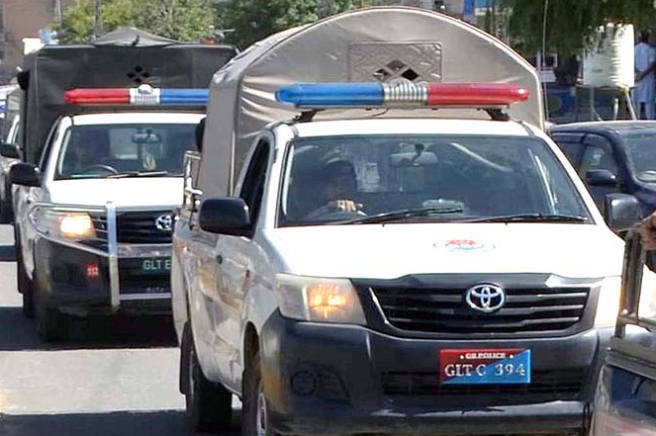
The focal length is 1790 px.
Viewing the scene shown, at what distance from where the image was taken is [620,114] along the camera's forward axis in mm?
28966

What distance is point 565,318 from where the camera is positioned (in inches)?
321

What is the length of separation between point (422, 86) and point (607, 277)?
6.55 feet

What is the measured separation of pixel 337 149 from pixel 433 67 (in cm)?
209

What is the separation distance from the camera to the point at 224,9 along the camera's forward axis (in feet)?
165

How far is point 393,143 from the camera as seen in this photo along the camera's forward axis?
369 inches

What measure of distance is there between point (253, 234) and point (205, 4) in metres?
54.9

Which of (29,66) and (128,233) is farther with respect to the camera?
(29,66)

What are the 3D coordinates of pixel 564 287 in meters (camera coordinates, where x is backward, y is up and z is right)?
(-8.15, -0.31, 1.07)

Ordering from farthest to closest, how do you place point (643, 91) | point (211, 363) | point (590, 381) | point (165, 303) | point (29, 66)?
point (643, 91)
point (29, 66)
point (165, 303)
point (211, 363)
point (590, 381)

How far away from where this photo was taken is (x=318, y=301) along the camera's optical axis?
26.5 feet

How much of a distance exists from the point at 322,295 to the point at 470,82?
3660mm

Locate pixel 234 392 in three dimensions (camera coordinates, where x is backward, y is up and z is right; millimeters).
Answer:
(-9400, -913, -487)

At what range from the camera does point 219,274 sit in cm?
963

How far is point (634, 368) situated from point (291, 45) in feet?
18.9

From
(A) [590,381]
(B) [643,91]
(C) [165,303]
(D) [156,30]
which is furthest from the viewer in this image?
(D) [156,30]

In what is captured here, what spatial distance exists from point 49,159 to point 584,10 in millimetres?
10111

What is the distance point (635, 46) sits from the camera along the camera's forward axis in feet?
97.9

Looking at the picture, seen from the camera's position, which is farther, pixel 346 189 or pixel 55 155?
pixel 55 155

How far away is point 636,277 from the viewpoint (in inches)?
228

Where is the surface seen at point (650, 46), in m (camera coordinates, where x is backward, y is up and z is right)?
(-30.03, 2.87, 5.40)

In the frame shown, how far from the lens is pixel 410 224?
348 inches

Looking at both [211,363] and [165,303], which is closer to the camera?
[211,363]
